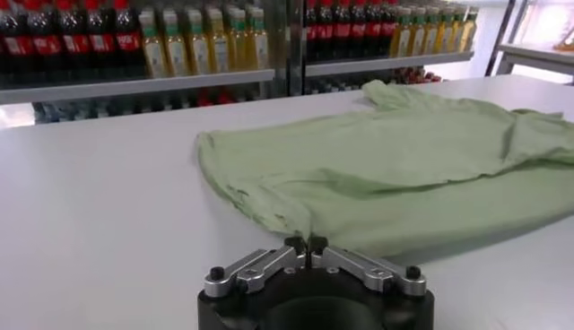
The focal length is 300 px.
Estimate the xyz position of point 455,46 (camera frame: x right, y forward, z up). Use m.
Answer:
(0.770, 1.343, 0.566)

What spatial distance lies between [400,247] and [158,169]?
0.297m

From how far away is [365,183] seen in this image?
0.318m

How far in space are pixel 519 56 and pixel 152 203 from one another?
4.843 feet

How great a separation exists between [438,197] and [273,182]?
175 mm

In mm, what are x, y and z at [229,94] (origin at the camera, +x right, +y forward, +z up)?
(-240, 1225, 311)

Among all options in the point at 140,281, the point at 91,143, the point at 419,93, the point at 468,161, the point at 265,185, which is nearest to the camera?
the point at 140,281

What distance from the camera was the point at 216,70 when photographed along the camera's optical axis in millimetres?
1040

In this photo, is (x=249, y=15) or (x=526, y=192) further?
(x=249, y=15)

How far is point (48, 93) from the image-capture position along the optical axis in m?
0.888

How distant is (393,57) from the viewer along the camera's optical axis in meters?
1.262

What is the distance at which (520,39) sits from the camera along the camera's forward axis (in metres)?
2.369

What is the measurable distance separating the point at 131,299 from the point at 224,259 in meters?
0.075

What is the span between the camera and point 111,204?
318 mm

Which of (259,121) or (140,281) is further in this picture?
(259,121)

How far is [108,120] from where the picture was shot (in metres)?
0.505

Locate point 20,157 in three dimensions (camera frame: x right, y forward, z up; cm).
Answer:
(-36.4, 39.9, 1.7)

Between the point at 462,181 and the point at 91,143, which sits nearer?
the point at 462,181

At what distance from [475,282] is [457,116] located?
35.2 centimetres

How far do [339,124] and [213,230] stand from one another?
26.7cm

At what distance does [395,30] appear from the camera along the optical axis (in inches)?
48.15

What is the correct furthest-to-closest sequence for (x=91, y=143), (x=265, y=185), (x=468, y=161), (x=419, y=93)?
(x=419, y=93)
(x=91, y=143)
(x=468, y=161)
(x=265, y=185)

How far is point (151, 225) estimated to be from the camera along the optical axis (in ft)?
0.959
